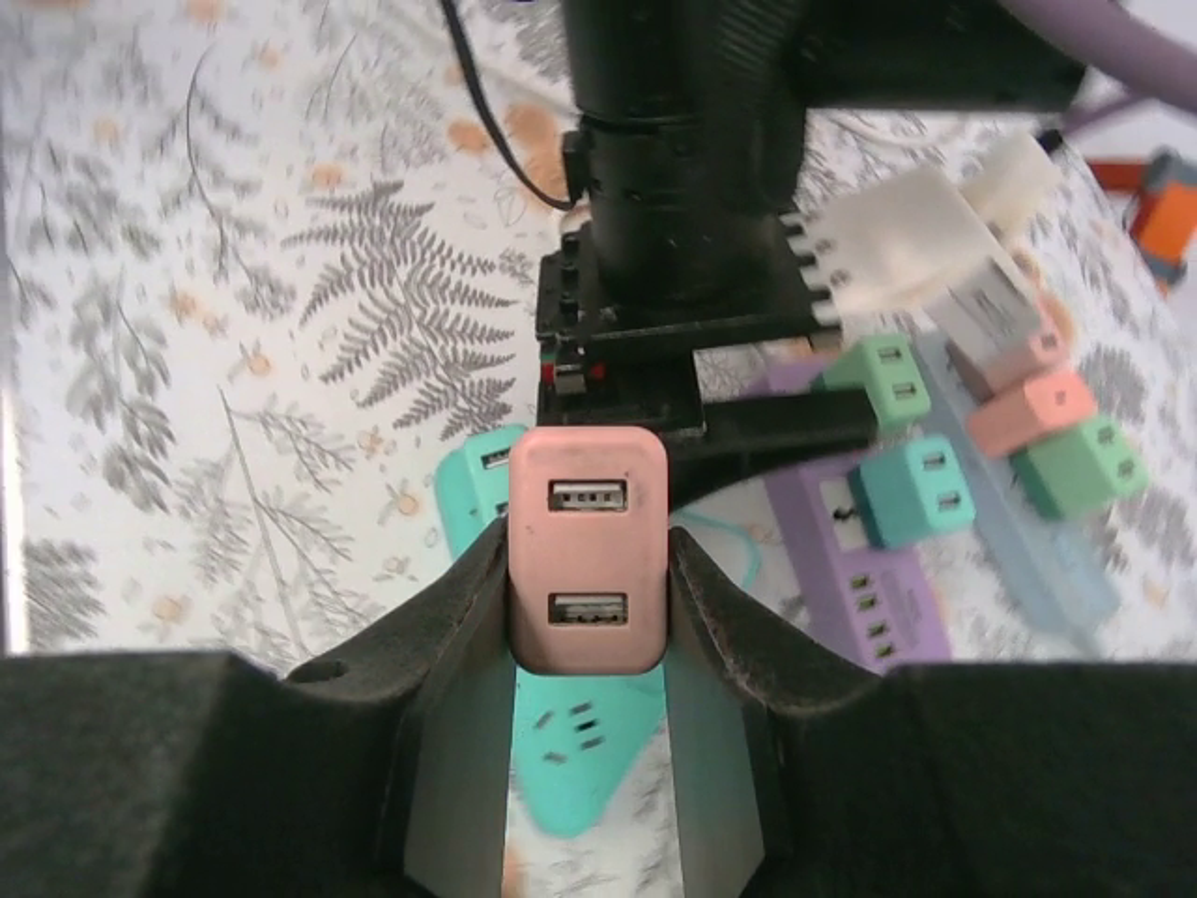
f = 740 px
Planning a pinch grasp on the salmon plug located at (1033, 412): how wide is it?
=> Close to 3 cm.
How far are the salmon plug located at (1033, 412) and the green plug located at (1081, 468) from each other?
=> That's roughly 4 cm.
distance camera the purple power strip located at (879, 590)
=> Around 34 cm.
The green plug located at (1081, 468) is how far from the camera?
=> It's about 36 cm away.
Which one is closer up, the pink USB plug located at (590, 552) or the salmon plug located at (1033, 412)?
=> the pink USB plug
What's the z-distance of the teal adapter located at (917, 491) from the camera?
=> That's 31 cm.
